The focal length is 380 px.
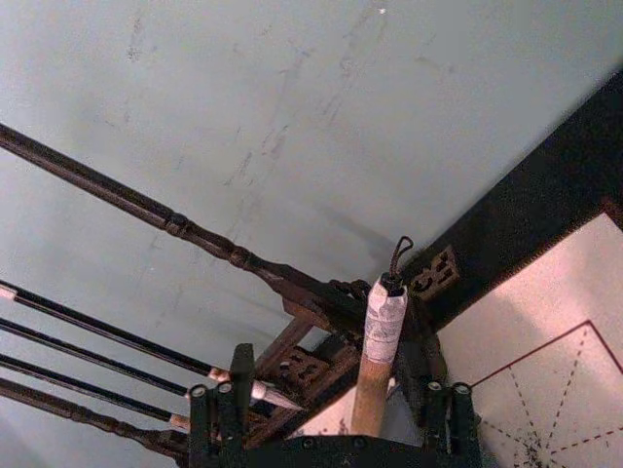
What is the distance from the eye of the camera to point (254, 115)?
0.293 meters

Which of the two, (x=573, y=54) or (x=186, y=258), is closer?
(x=573, y=54)

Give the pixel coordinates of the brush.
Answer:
(375, 365)

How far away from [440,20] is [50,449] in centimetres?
90.1

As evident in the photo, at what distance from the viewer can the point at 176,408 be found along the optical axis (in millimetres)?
581

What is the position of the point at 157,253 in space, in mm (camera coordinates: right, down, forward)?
(-154, 20, 388)

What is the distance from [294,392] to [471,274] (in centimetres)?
16.4

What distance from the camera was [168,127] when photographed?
0.990ft

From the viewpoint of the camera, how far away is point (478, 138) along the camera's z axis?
29.7 centimetres

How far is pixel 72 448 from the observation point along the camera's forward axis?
2.276ft

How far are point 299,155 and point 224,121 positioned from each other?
0.064 m

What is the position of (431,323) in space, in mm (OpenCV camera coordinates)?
(94, 68, 293)

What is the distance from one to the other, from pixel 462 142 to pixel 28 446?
0.873 meters

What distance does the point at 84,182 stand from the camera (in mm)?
202

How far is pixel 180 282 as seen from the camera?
1.352 ft

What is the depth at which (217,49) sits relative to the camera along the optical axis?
0.870 feet

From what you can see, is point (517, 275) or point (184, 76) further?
point (184, 76)
